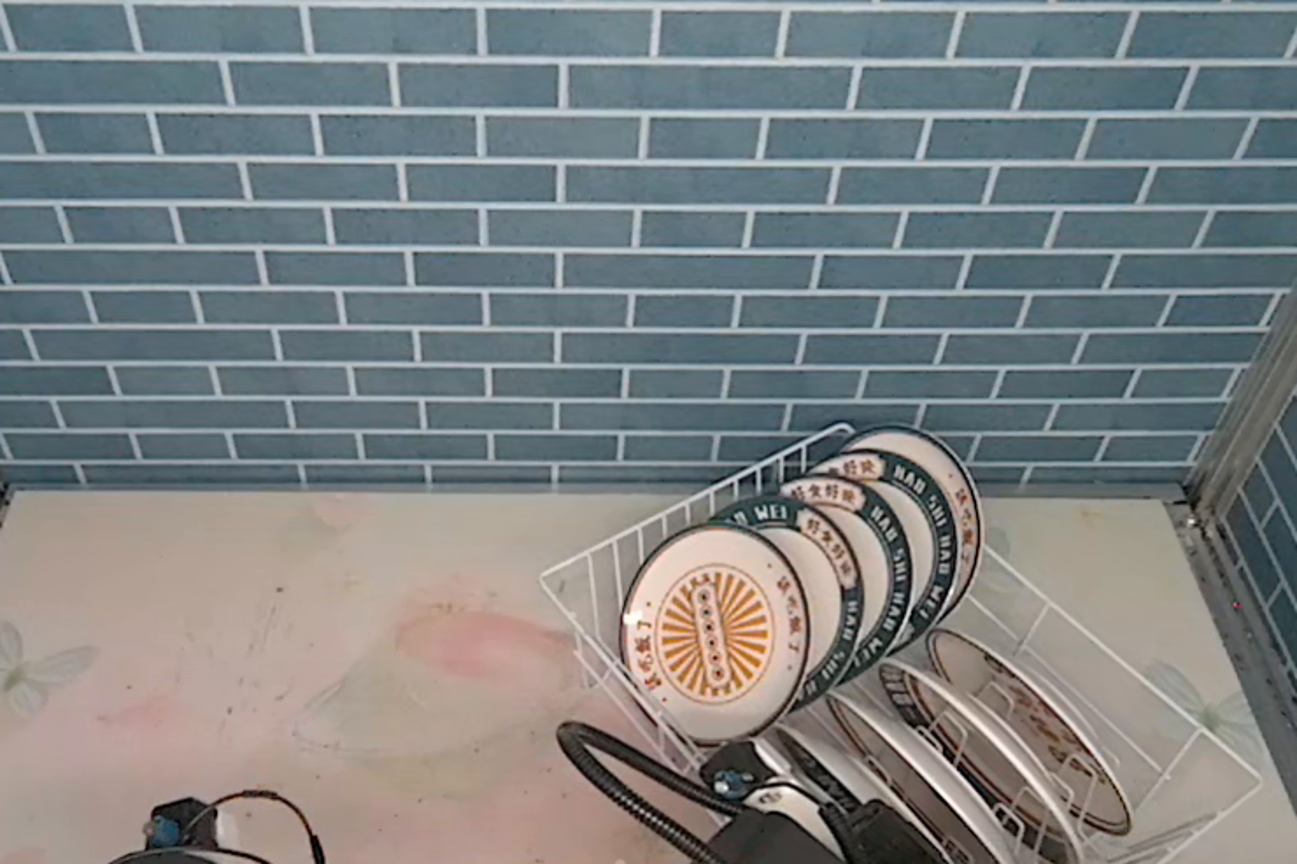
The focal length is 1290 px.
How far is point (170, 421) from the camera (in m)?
1.213
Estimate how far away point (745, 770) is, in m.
0.718
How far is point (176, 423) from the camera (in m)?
1.213
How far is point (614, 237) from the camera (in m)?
1.055
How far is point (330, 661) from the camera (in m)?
1.104
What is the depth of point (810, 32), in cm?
92.4
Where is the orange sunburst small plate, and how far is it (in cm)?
(717, 626), 103.5 cm
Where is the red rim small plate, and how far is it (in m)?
(968, 538), 1.029 m
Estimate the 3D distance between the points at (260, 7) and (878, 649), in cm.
66.2
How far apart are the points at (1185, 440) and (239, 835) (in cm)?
97.5
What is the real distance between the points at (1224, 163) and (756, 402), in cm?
41.3
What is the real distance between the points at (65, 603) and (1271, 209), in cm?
106.9
